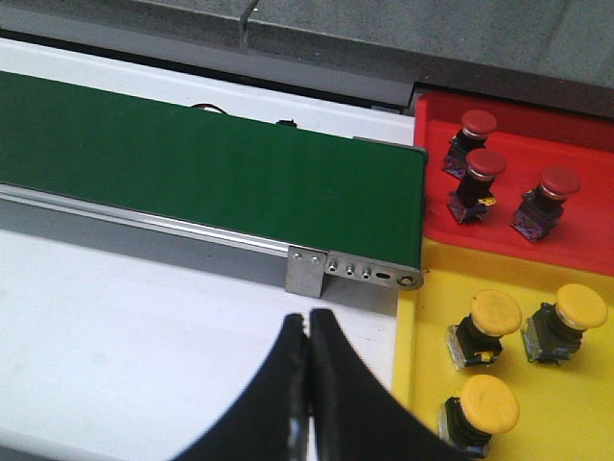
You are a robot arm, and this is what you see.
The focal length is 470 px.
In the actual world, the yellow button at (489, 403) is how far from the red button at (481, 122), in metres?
0.303

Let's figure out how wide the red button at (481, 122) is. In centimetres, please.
3.5

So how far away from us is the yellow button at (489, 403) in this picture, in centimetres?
31.0

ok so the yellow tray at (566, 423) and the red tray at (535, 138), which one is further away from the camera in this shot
red tray

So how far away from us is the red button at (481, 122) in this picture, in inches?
19.8

